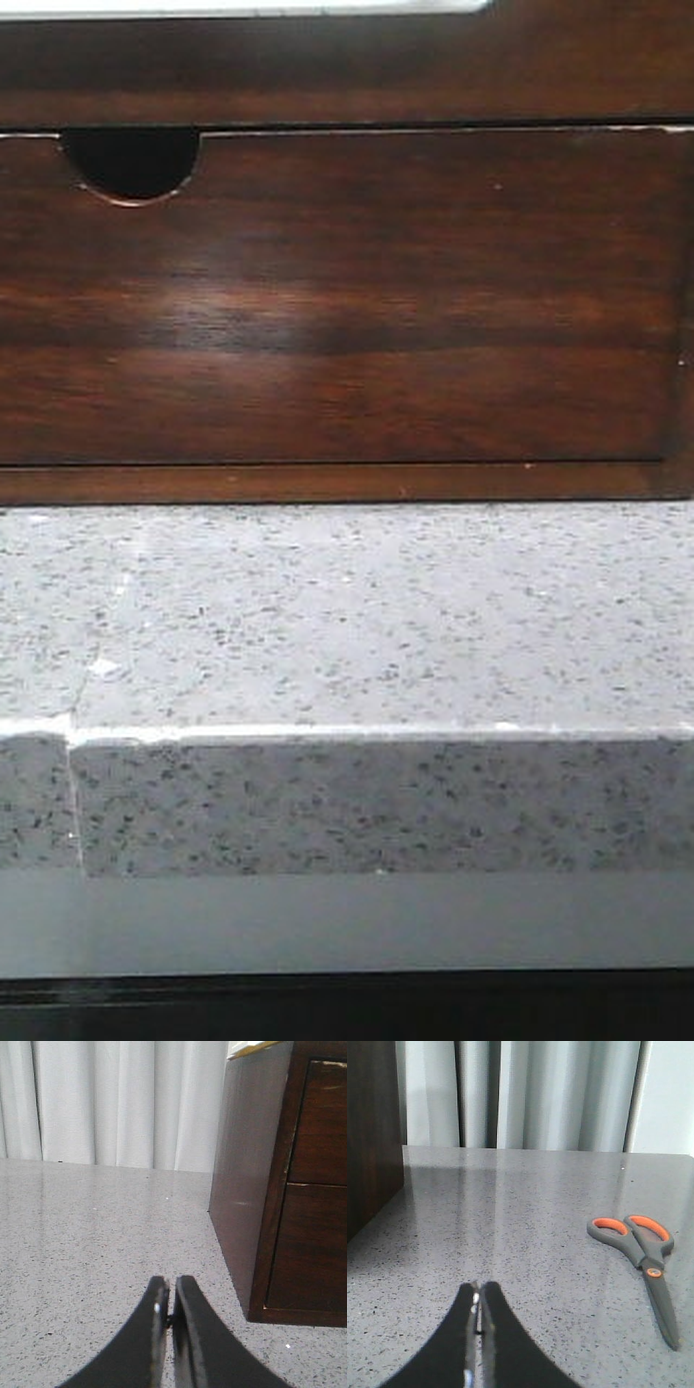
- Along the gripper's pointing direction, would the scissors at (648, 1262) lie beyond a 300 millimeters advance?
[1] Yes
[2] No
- 2
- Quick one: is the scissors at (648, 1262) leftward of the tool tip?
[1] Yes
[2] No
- 2
